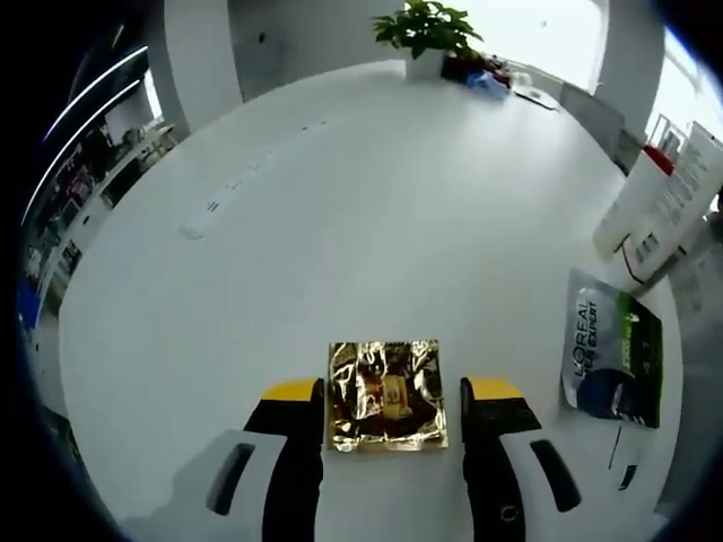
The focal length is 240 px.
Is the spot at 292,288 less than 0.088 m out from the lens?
no

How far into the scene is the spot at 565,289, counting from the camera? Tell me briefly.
The spot at 565,289 sits 0.151 m from the camera.

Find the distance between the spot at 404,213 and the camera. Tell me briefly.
From the lens, the spot at 404,213 is about 0.193 m away.

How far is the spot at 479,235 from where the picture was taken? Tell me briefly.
The range from the camera to the spot at 479,235 is 0.180 m.

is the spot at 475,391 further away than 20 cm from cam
no

